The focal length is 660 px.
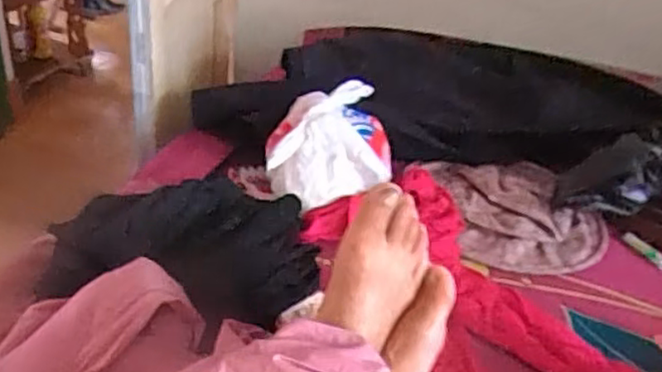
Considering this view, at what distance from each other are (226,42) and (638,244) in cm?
101.2

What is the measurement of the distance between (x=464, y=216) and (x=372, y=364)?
1.692 feet

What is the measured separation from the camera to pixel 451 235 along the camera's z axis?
0.95 m

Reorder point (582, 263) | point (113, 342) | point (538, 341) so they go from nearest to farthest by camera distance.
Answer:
1. point (113, 342)
2. point (538, 341)
3. point (582, 263)

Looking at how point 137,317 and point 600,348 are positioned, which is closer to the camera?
point 137,317

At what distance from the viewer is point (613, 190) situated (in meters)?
1.04

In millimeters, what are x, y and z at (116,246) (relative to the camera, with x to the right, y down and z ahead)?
(-272, 77, 798)

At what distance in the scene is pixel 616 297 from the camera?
93.5cm

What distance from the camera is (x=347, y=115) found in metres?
1.04

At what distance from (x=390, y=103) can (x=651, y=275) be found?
1.474 ft

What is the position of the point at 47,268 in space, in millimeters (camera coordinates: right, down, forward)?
(-356, 105, 777)

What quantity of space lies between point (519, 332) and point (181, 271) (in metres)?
0.41

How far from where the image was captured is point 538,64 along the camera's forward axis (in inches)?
47.02

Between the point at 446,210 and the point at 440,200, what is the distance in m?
0.02

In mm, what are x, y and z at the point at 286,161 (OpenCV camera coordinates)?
(-71, -34, 984)

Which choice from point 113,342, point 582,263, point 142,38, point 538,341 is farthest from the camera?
point 142,38

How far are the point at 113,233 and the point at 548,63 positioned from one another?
77.0 cm

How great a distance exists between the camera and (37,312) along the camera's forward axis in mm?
681

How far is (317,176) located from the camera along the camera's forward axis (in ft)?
3.19

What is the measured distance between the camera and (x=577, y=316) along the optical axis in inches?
35.13

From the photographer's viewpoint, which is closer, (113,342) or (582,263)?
(113,342)

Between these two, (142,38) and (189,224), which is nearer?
(189,224)

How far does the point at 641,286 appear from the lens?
982 mm
